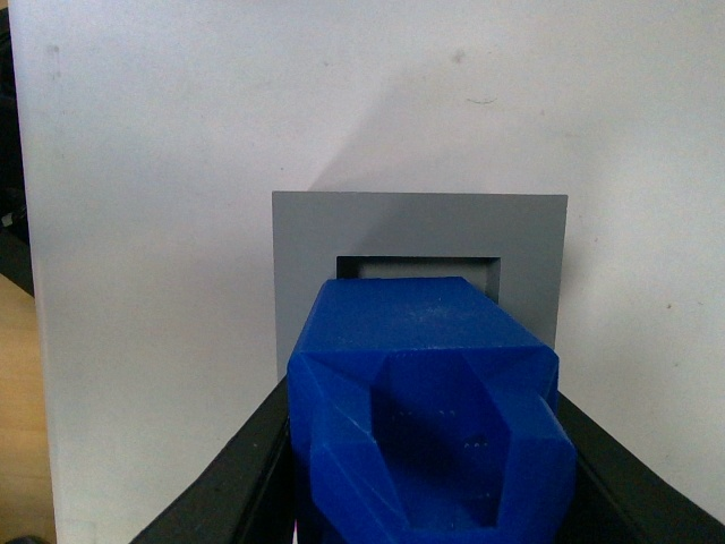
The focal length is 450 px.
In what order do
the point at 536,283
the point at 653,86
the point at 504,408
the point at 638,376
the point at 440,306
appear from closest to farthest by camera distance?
the point at 504,408
the point at 440,306
the point at 536,283
the point at 653,86
the point at 638,376

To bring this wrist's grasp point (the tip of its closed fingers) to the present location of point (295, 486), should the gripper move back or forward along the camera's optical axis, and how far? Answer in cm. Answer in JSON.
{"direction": "back", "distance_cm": 2.3}

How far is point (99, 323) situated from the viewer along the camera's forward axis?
0.732 feet

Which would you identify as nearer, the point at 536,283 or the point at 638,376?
the point at 536,283

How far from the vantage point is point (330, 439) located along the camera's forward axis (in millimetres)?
63

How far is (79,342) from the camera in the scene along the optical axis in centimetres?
22.4

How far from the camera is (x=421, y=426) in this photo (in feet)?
0.23

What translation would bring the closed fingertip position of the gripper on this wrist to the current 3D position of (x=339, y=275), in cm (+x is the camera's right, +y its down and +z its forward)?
(-1.5, -2.3, 3.8)

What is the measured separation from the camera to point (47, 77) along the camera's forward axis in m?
0.20

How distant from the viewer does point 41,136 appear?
0.686 ft

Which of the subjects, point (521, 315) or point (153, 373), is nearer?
point (521, 315)

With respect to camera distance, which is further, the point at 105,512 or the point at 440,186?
the point at 105,512

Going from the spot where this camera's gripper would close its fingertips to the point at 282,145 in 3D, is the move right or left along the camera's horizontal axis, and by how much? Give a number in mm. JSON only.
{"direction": "left", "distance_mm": 46}

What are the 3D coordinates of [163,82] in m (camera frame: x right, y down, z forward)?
(-0.092, -0.090, 0.207)

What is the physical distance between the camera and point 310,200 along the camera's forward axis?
131 mm

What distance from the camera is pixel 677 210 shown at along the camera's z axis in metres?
0.22

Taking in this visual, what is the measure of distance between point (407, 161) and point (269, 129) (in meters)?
0.07

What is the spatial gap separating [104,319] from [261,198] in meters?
0.10

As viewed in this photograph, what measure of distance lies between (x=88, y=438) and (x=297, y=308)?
6.75 inches

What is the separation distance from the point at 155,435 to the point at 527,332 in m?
0.22

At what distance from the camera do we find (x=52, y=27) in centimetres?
20.3

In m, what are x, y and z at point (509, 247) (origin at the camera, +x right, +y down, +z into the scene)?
(0.044, -0.009, 0.136)

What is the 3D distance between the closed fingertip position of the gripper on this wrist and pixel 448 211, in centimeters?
5.6

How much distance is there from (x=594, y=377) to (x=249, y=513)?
0.733ft

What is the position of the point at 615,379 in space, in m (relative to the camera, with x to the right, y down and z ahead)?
(0.134, 0.054, 0.237)

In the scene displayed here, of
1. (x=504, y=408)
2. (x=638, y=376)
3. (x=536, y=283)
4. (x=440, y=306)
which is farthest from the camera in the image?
(x=638, y=376)

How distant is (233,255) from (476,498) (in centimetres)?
17.7
